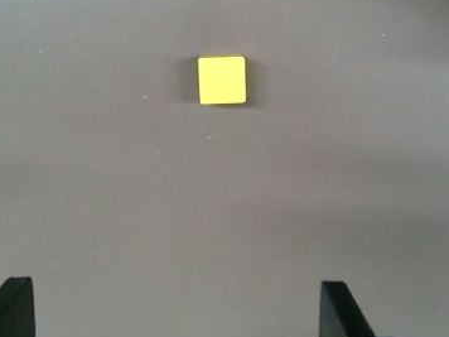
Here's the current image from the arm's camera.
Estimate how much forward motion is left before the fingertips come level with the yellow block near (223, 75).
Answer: 36.3 cm more.
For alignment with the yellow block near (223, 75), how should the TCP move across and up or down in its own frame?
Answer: It's 2.5 cm right and 6.1 cm up.
